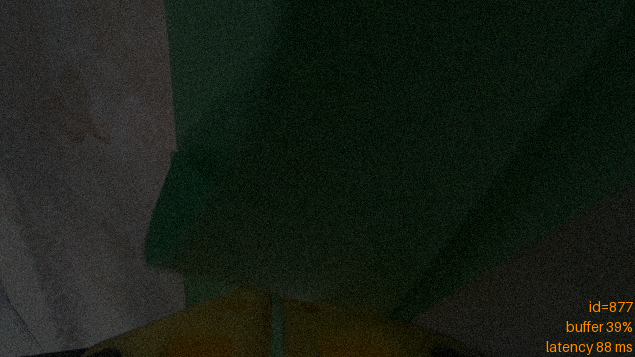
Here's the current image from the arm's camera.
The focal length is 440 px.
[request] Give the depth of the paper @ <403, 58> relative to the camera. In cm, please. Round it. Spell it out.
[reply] five centimetres
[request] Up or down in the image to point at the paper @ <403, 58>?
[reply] up
